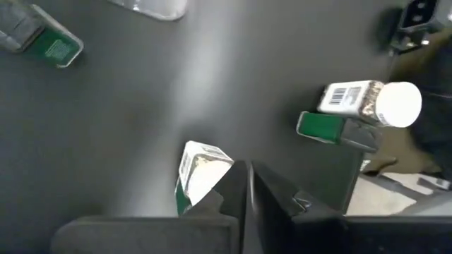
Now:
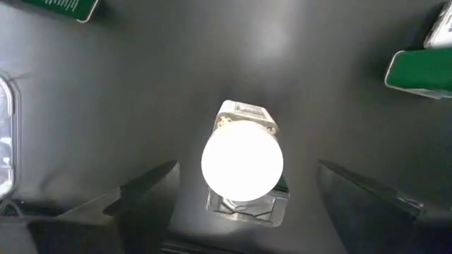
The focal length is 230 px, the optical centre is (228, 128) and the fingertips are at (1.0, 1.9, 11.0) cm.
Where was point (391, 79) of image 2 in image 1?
[300, 129]
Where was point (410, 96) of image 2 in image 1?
[311, 140]
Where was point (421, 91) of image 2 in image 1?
[317, 138]
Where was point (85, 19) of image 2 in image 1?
[66, 64]
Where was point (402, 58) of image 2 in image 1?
[306, 116]
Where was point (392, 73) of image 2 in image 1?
[301, 126]
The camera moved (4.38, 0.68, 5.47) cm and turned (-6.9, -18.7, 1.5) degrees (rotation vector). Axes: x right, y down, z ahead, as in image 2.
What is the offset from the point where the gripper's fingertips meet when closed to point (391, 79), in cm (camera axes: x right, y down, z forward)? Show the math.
In image 1: (300, 129)
Lens distortion: small
Corrected for the turn = (300, 129) rotated by (6.9, 18.7, -1.5) degrees = (396, 95)
Shift in y = 95 - 79 = 16 px
Pixels from centre = 95 - 128 = -33 px
Depth = (focal length * move down - pixels from centre * move ahead) / shift = (230 * 0.68 - (-33) * 5.47) / 16 = (156.4 - (-180.51)) / 16 = 336.91 / 16 = 21.1 cm
Right of the camera ~ 15.2 cm
Down from the camera ~ -4.6 cm
From the fingertips = (right, down, depth) - fingertips = (15.2, -4.6, 21.1) - (1.0, 1.9, 11.0) = (14.2, -6.5, 10.1) cm
Would closing now pinch that exact spot? no
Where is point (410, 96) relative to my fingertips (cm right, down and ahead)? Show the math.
In image 1: (311, 140)
Lens distortion: small
Corrected for the turn = (311, 140) rotated by (6.9, 18.7, -1.5) degrees = (412, 108)
Shift in y = 108 - 96 = 12 px
Pixels from centre = 108 - 128 = -20 px
Depth = (focal length * move down - pixels from centre * move ahead) / shift = (230 * 0.68 - (-20) * 5.47) / 12 = (156.4 - (-109.4)) / 12 = 265.8 / 12 = 22.2 cm
Right of the camera ~ 17.9 cm
Down from the camera ~ -3.2 cm
From the fingertips = (right, down, depth) - fingertips = (17.9, -3.2, 22.2) - (1.0, 1.9, 11.0) = (16.9, -5.1, 11.2) cm
Would closing now pinch that exact spot? no
